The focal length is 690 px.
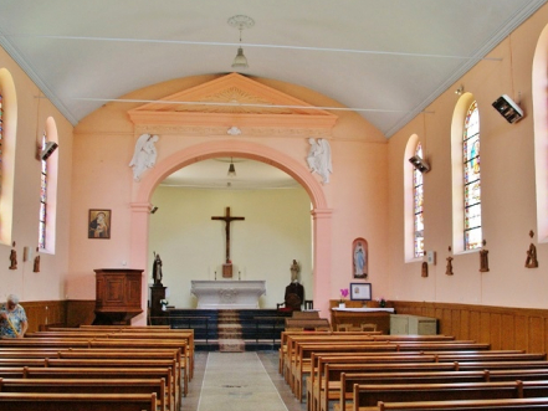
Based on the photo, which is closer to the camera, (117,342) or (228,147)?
(117,342)

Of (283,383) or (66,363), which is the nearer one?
(66,363)

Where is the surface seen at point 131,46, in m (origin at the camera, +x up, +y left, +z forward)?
(2.90, 2.60, 12.63)

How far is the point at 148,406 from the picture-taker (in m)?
4.55

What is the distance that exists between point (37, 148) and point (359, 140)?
728 centimetres

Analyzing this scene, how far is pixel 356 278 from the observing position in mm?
15708

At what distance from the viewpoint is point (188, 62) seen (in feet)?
47.4

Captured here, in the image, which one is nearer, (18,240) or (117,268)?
(18,240)

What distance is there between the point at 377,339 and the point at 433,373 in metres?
3.86

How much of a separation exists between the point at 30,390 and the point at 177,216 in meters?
18.7

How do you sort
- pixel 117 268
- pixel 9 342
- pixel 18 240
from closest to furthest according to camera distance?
pixel 9 342
pixel 18 240
pixel 117 268

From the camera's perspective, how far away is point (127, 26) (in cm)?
1153

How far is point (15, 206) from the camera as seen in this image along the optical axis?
1118cm

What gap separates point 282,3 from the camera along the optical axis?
36.2 feet

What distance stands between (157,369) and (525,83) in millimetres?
6279

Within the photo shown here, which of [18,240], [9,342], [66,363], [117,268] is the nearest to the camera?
[66,363]

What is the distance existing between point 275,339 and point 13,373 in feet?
36.8

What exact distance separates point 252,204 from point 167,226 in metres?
3.04

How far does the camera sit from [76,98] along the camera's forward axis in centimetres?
1376

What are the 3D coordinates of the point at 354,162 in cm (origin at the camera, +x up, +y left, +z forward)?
(102, -189, 1605)

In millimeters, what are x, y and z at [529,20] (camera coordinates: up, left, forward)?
(2471, -3418, 9110)

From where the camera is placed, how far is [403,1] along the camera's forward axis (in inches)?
391

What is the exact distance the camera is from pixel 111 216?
1525cm
